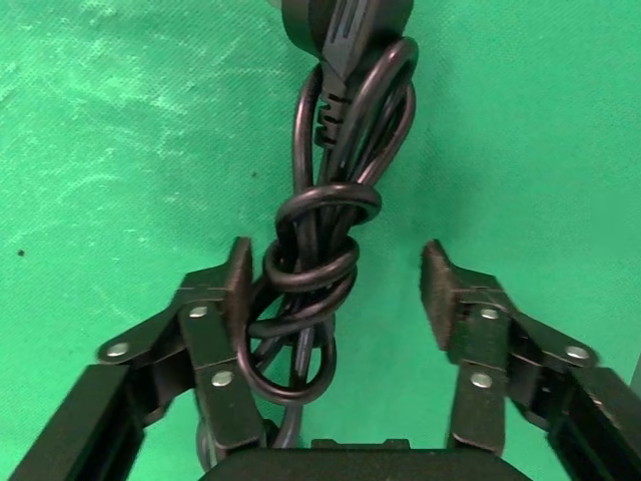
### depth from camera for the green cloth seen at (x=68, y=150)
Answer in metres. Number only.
0.173

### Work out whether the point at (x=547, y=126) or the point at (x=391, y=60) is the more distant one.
point at (x=547, y=126)

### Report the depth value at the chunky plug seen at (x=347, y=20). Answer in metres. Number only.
0.124

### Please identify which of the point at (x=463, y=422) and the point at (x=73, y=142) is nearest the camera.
point at (x=463, y=422)

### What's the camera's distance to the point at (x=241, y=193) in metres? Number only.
0.182

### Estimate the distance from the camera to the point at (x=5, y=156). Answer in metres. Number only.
0.173

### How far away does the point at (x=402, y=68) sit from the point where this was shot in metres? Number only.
0.134

